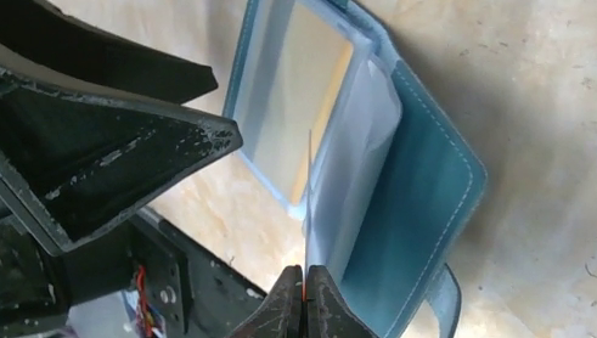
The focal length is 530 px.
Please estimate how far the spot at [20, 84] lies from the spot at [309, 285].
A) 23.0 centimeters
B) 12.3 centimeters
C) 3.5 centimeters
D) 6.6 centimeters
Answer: B
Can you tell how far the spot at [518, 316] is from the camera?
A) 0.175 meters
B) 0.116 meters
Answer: A
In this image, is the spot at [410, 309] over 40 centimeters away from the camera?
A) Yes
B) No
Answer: B
